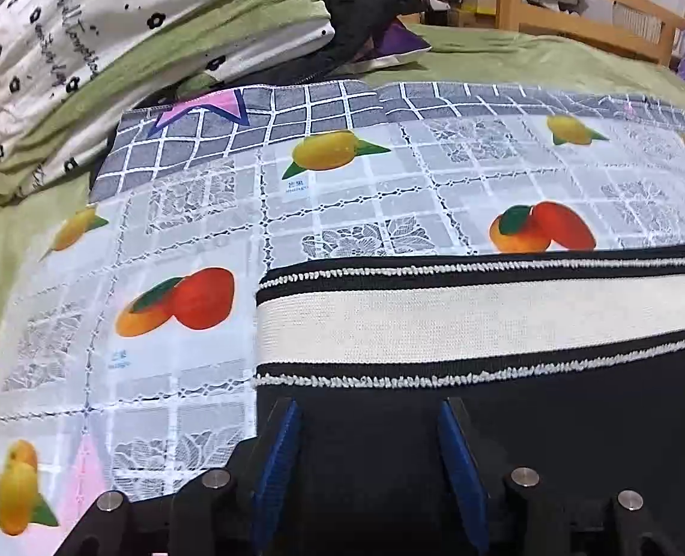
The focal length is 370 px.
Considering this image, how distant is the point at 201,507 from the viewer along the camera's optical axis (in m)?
0.063

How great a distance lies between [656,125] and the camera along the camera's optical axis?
333mm

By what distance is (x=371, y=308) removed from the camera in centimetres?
13.5

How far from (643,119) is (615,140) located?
0.555ft

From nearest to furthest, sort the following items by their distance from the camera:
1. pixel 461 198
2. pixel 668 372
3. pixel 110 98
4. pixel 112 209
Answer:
pixel 668 372 < pixel 461 198 < pixel 112 209 < pixel 110 98

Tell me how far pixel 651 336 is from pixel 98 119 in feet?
1.937

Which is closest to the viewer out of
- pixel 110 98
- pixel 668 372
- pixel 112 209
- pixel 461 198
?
pixel 668 372

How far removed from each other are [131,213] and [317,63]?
1.015 feet

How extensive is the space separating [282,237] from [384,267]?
115mm

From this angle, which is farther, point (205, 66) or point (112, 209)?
point (205, 66)

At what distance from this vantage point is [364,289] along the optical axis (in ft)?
0.455

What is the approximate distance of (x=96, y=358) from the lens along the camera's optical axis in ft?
0.624

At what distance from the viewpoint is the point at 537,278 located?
131 millimetres

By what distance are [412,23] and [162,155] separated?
0.703 m

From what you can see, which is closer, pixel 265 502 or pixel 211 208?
pixel 265 502

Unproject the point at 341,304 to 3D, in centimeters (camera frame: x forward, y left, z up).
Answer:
(13.8, 0.0, -1.0)

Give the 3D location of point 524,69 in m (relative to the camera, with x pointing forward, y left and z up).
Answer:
(0.516, -0.307, 0.377)

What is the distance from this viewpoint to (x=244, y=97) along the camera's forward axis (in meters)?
0.396

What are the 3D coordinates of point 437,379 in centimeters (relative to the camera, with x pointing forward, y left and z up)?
(12.2, -3.3, -3.5)

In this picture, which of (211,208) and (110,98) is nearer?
(211,208)

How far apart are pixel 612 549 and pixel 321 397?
102 millimetres

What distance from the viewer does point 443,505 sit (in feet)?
0.326

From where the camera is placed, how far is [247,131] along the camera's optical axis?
0.383 meters
